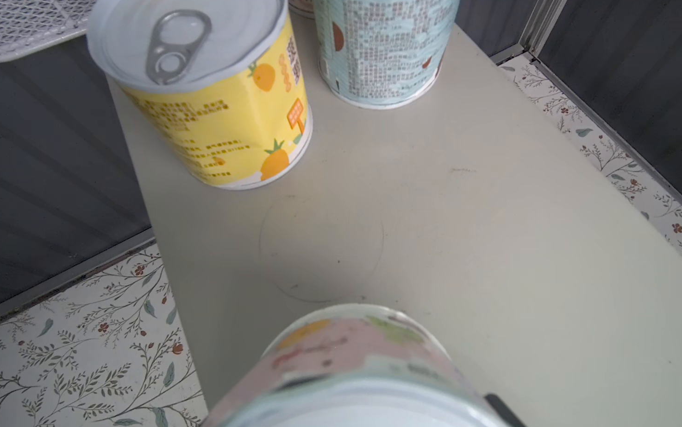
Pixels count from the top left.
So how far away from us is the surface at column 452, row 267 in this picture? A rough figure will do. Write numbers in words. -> five inches
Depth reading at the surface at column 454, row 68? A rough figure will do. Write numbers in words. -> seven inches
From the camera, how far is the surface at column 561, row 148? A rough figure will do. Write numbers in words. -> six inches
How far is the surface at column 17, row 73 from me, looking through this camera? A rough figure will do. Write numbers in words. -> fourteen inches
